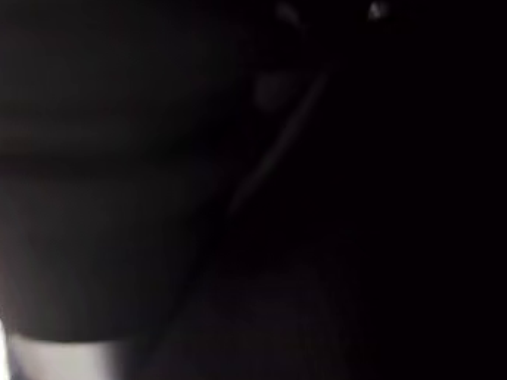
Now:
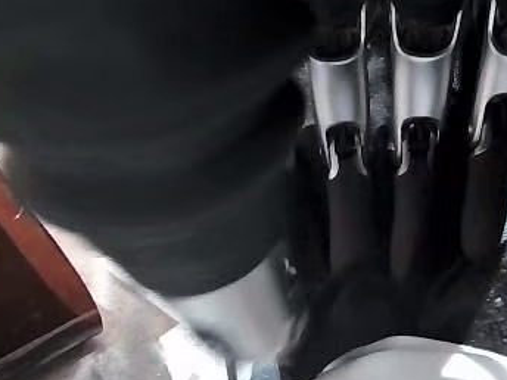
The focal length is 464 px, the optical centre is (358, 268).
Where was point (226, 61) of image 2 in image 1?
on the gripper
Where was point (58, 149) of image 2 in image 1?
on the gripper
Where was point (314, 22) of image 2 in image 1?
on the gripper
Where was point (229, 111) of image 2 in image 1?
on the gripper
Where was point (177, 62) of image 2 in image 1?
on the gripper
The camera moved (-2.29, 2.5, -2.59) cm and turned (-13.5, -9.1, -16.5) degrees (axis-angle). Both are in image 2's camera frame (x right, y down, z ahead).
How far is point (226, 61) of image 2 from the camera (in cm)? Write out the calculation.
In image 1: it moves with the camera, so can't triangulate
Depth ~ 5.7 cm
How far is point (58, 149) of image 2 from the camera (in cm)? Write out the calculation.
In image 1: it moves with the camera, so can't triangulate
Depth ~ 5.8 cm
